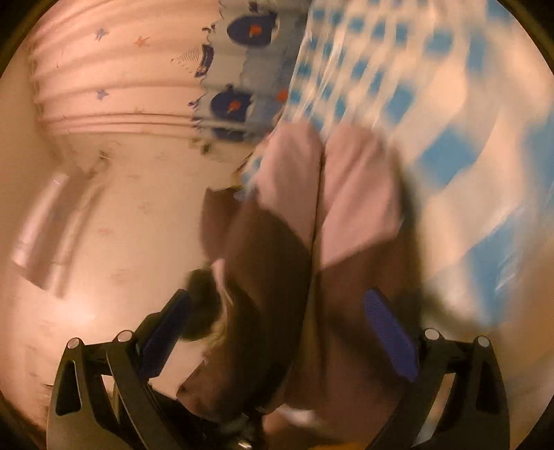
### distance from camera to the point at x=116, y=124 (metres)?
Maybe 0.947 m.

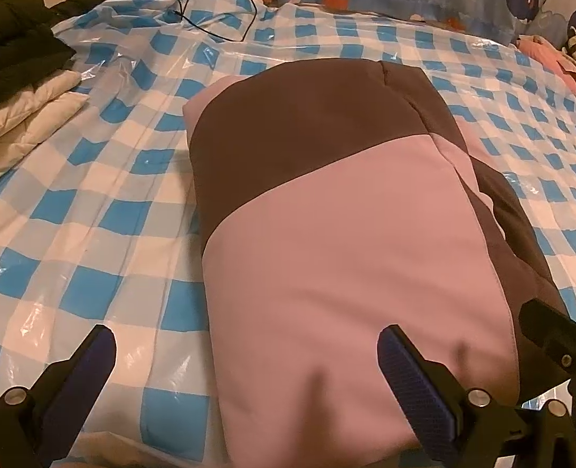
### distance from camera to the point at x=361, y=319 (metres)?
Maybe 0.169 m.

